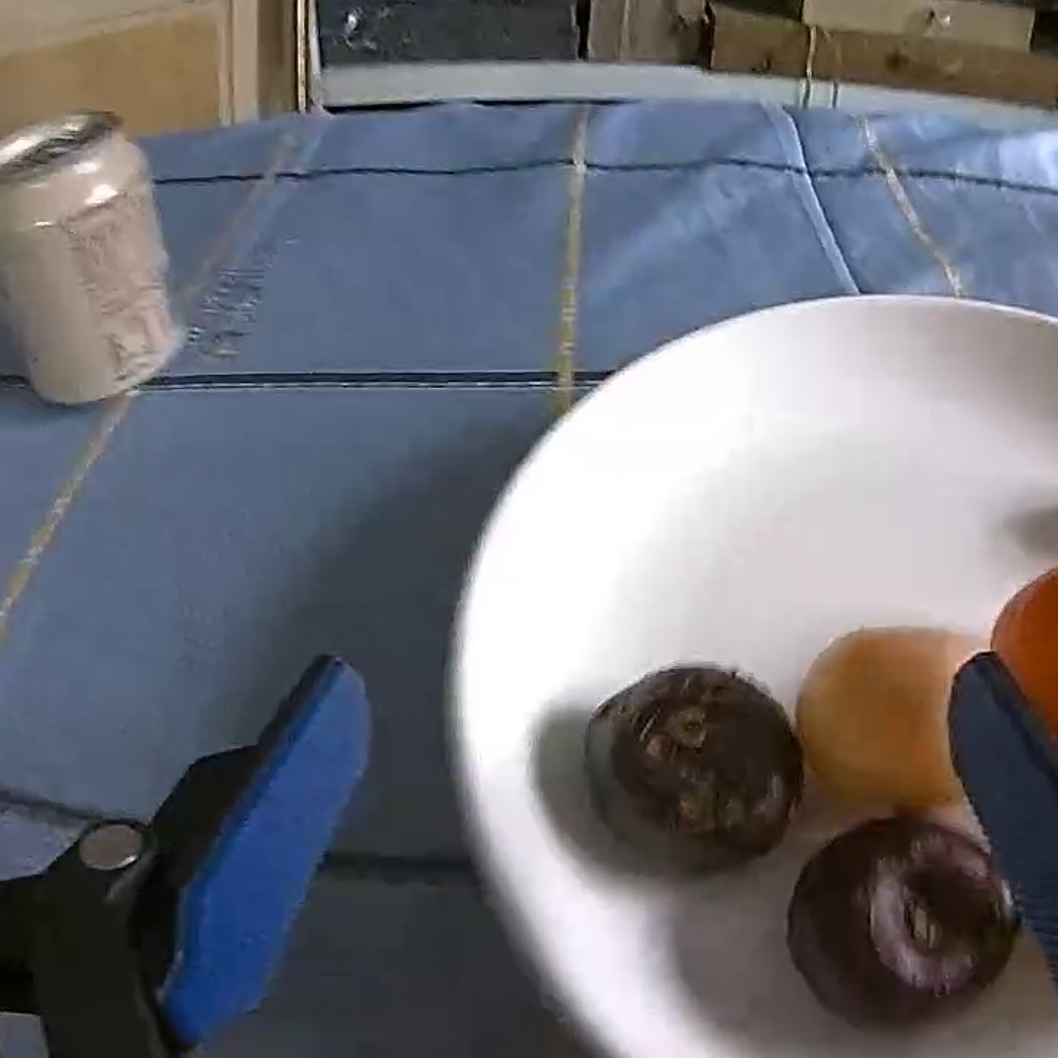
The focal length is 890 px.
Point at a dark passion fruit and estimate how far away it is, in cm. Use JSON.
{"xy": [692, 760], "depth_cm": 15.3}
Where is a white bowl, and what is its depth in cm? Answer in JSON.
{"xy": [803, 473], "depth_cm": 24.5}
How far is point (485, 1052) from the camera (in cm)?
13.3
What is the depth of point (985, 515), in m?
0.243
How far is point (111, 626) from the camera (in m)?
0.199
